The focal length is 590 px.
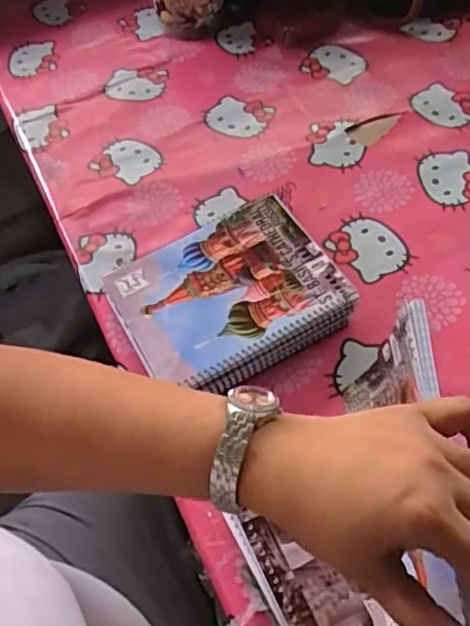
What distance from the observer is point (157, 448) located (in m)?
0.305

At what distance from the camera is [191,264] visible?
0.573 m

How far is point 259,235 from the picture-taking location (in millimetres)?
590

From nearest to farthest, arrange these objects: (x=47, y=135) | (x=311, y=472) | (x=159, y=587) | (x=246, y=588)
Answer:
1. (x=311, y=472)
2. (x=246, y=588)
3. (x=159, y=587)
4. (x=47, y=135)

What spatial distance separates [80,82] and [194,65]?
160mm

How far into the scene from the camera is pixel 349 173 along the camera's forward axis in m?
0.687

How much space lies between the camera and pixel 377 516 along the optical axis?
26.6 centimetres

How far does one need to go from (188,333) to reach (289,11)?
1.770 feet

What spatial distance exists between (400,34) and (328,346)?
1.658 ft

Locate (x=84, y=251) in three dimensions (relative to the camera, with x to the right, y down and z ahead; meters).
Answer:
(-0.168, -0.069, 0.646)

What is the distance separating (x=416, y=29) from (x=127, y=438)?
0.745 meters

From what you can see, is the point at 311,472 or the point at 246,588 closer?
the point at 311,472

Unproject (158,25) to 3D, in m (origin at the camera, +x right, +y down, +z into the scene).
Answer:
(-0.113, -0.423, 0.838)

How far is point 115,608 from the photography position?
0.361m

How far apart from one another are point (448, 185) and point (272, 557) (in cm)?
45.4

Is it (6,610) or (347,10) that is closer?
(6,610)

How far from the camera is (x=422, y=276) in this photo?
2.003 feet

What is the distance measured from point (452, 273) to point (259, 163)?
0.260 m

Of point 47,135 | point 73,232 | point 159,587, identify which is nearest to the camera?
point 159,587

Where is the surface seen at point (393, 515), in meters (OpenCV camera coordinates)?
(0.069, 0.088, 0.263)

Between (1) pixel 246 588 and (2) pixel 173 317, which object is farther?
(2) pixel 173 317

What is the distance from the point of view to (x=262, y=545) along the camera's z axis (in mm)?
427

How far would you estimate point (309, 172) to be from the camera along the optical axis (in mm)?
693
